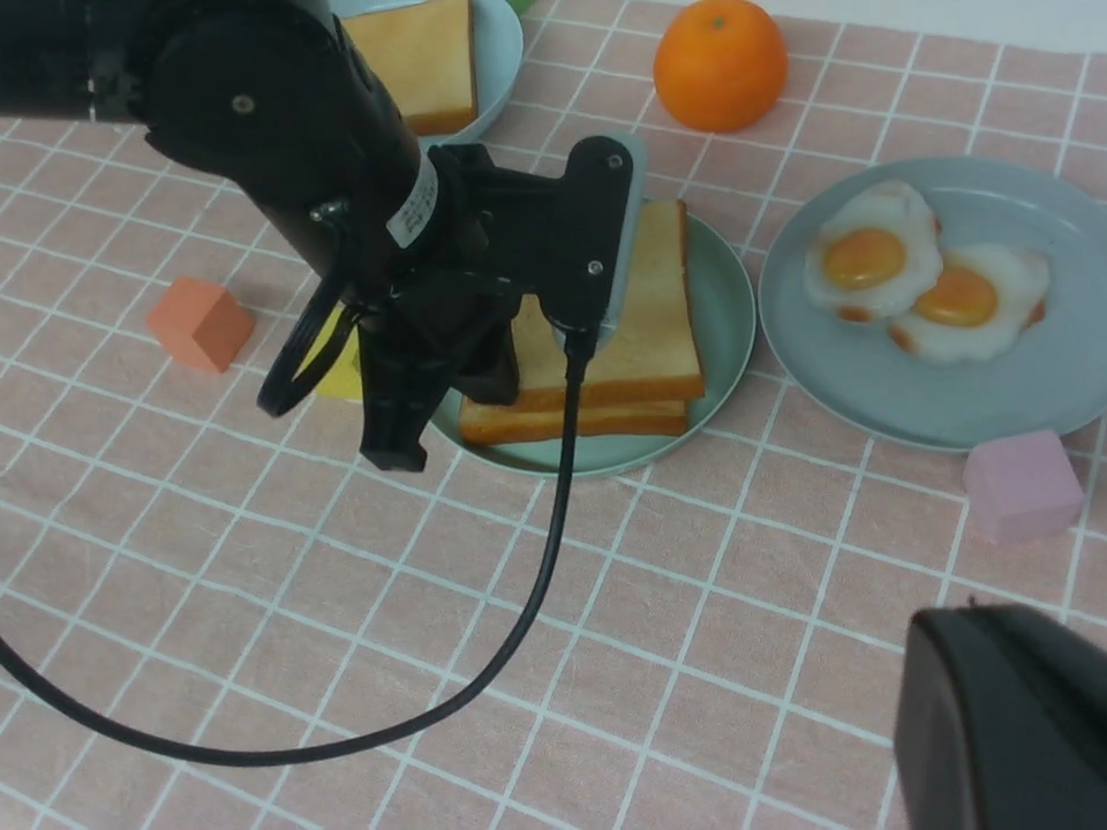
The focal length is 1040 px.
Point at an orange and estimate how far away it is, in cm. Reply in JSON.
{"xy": [720, 65], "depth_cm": 59.1}
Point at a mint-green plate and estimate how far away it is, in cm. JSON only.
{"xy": [723, 336], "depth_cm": 54.5}
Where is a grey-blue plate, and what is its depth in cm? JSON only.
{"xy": [1092, 346], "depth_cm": 50.9}
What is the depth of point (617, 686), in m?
0.46
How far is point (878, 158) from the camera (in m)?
0.60
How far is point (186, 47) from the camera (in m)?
0.28
